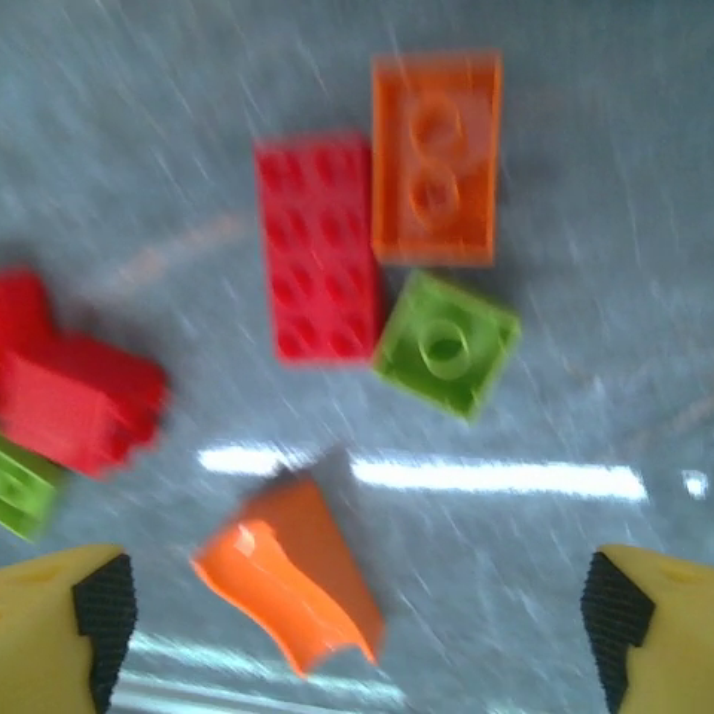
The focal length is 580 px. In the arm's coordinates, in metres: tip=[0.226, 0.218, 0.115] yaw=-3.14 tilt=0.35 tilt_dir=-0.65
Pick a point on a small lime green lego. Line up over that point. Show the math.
Small lime green lego: pixel (446, 341)
Going straight down, the gripper lands at: (432, 413)
Error right in the picture: about 0.003 m
Error up in the picture: about 0.020 m
Picture right, in the arm's axes = (cos(yaw), sin(yaw)) = (cos(-3.14), sin(-3.14)) = (-1.000, -0.002)
Picture up, in the arm's axes = (-sin(yaw), cos(yaw)) = (0.002, -1.000)
Move = error right * picture right + error up * picture up = 0.003 * (-1.000, -0.002) + 0.020 * (0.002, -1.000) = (-0.003, -0.020) m
Goal = tip + move = (0.226, 0.218) + (-0.003, -0.020) = (0.223, 0.198) m
Length of the move = sqrt((-0.003)^2 + (-0.020)^2) = 0.02022 m
Lined up before moving (within 0.02 m)? 0.02022 >= 0.02, so no
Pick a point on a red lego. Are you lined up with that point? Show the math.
Red lego: pixel (311, 177)
Going straight down, the gripper lands at: (432, 413)
Error right in the picture: about -0.036 m
Error up in the picture: about 0.065 m
Picture right, in the arm's axes = (cos(yaw), sin(yaw)) = (cos(-3.14), sin(-3.14)) = (-1.000, -0.002)
Picture up, in the arm's axes = (-sin(yaw), cos(yaw)) = (0.002, -1.000)
Move = error right * picture right + error up * picture up = -0.036 * (-1.000, -0.002) + 0.065 * (0.002, -1.000) = (0.036, -0.065) m
Goal = tip + move = (0.226, 0.218) + (0.036, -0.065) = (0.262, 0.153) m
Length of the move = sqrt(0.036^2 + (-0.065)^2) = 0.074 m
Lined up (within 0.02 m)? 0.074 >= 0.02, so no
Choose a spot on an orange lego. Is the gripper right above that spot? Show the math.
Orange lego: pixel (436, 103)
Going straight down, the gripper lands at: (432, 413)
Error right in the picture: about -0.002 m
Error up in the picture: about 0.083 m
Picture right, in the arm's axes = (cos(yaw), sin(yaw)) = (cos(-3.14), sin(-3.14)) = (-1.000, -0.002)
Picture up, in the arm's axes = (-sin(yaw), cos(yaw)) = (0.002, -1.000)
Move = error right * picture right + error up * picture up = -0.002 * (-1.000, -0.002) + 0.083 * (0.002, -1.000) = (0.002, -0.083) m
Goal = tip + move = (0.226, 0.218) + (0.002, -0.083) = (0.228, 0.135) m
Length of the move = sqrt(0.002^2 + (-0.083)^2) = 0.083 m
Lined up (within 0.02 m)? 0.083 >= 0.02, so no
